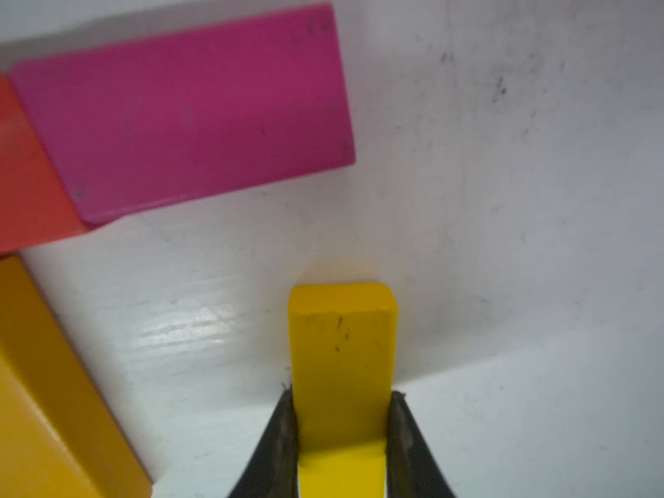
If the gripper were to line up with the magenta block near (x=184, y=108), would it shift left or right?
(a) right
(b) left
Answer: b
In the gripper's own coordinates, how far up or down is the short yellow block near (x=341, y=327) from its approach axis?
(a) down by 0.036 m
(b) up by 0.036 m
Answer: b
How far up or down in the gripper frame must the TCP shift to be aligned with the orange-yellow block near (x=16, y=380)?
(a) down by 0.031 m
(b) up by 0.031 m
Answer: b
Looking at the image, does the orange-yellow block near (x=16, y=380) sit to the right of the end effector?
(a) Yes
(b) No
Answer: b
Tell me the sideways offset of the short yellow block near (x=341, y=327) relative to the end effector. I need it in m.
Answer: right by 0.001 m
